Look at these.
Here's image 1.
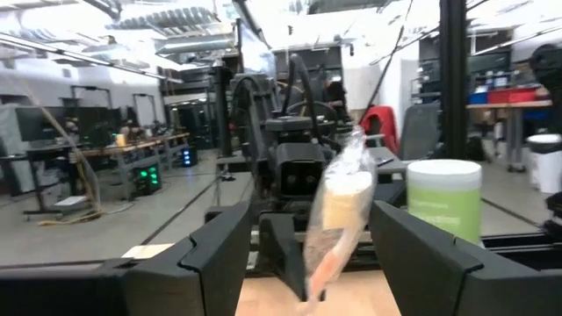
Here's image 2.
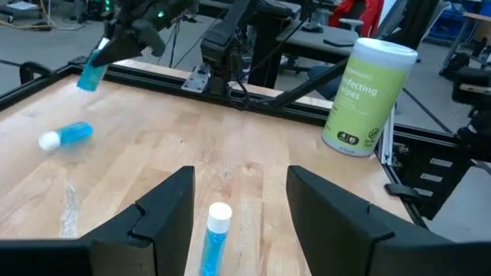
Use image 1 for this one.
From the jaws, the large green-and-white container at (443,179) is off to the right as seen in the photo.
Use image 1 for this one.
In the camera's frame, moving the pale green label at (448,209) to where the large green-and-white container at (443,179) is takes 1 cm left, 5 cm up and 0 cm back.
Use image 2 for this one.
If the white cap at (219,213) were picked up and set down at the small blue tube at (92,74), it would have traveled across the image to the left.
